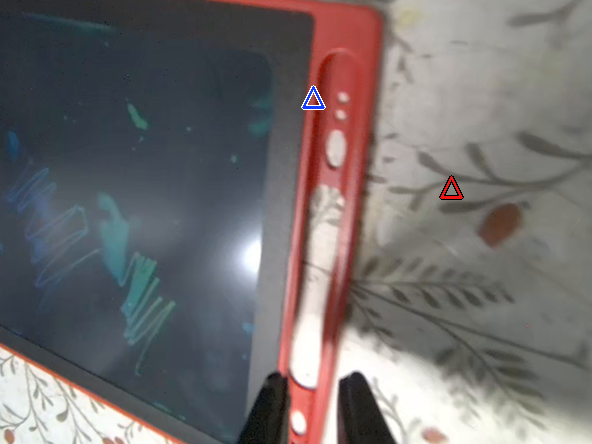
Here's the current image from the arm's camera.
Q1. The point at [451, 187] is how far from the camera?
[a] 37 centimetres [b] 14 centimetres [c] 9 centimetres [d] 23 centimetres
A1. c

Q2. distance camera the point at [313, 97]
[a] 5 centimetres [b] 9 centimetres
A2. b

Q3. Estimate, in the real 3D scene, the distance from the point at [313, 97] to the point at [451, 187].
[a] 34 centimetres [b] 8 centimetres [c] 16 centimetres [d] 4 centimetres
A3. d

